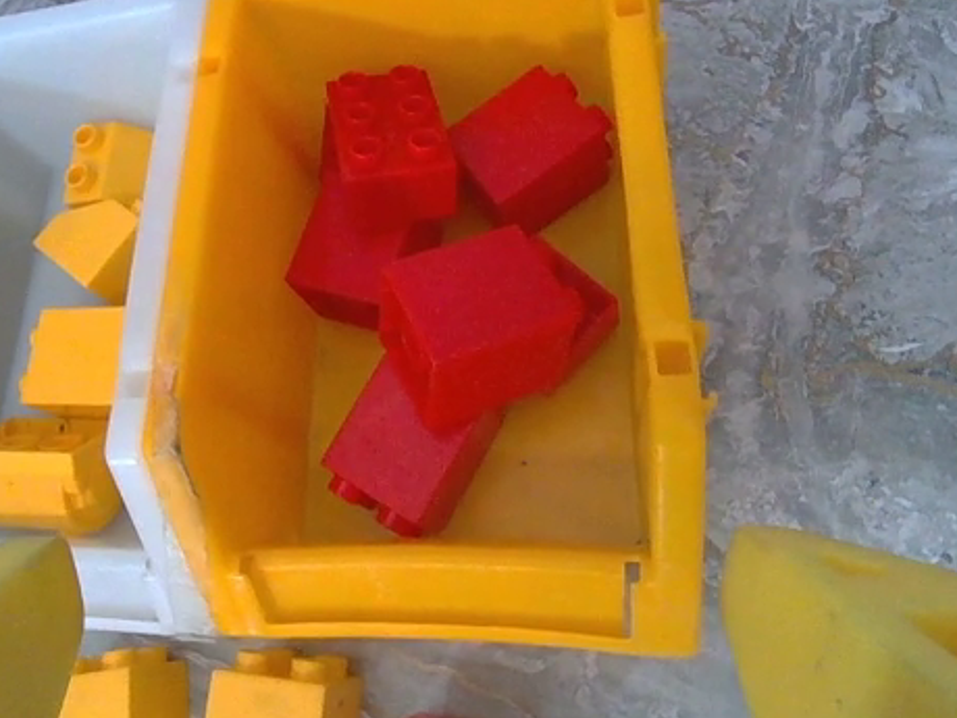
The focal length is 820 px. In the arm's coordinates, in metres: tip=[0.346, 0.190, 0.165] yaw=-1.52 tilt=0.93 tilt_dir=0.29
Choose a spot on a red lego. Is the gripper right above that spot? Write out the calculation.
Red lego: at (535, 148)
Going straight down, the gripper lands at: (541, 612)
Gap right in the picture ≈ 0.009 m
Gap up in the picture ≈ 0.125 m
Picture right, in the arm's axes = (cos(yaw), sin(yaw)) = (cos(-1.52), sin(-1.52)) = (0.051, -0.999)
Picture up, in the arm's axes = (-sin(yaw), cos(yaw)) = (0.999, 0.051)
Move = gap right × picture right + gap up × picture up = 0.009 × (0.051, -0.999) + 0.125 × (0.999, 0.051) = (0.125, -0.003) m
Target = tip + move = (0.346, 0.190) + (0.125, -0.003) = (0.471, 0.187) m
Distance to move = √(0.125² + (-0.003)²) = 0.125 m
Lined up (within 0.02 m)? 0.125 ≥ 0.02, so no
